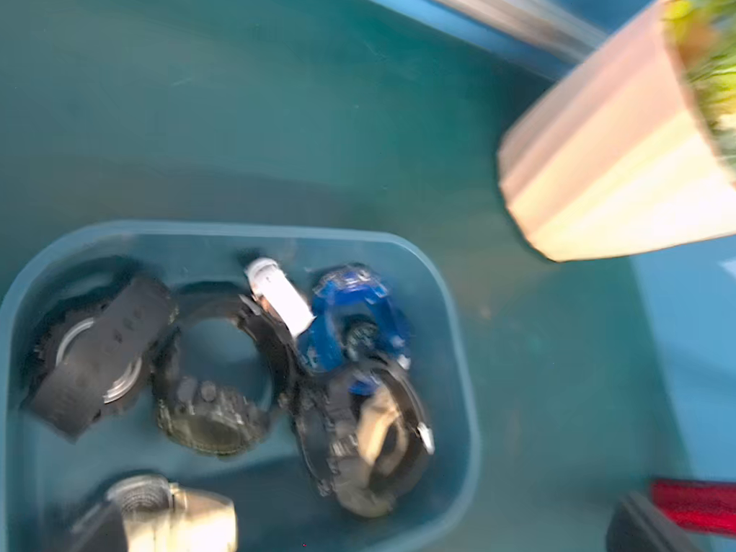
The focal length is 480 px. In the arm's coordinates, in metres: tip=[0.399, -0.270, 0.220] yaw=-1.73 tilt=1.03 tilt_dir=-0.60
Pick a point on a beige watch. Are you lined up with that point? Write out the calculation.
Beige watch: pixel (182, 529)
Going straight down, the gripper lands at: (137, 463)
Gap right in the picture ≈ 0.011 m
Gap up in the picture ≈ -0.022 m
Picture right, in the arm's axes = (cos(yaw), sin(yaw)) = (cos(-1.73), sin(-1.73)) = (-0.159, -0.987)
Picture up, in the arm's axes = (-sin(yaw), cos(yaw)) = (0.987, -0.159)
Move = gap right * picture right + gap up * picture up = 0.011 * (-0.159, -0.987) + (-0.022) * (0.987, -0.159) = (-0.023, -0.007) m
New position = tip + move = (0.399, -0.270) + (-0.023, -0.007) = (0.376, -0.277) m
Length of the move = sqrt((-0.023)^2 + (-0.007)^2) = 0.024 m
Lined up (within 0.02 m)? 0.024 >= 0.02, so no
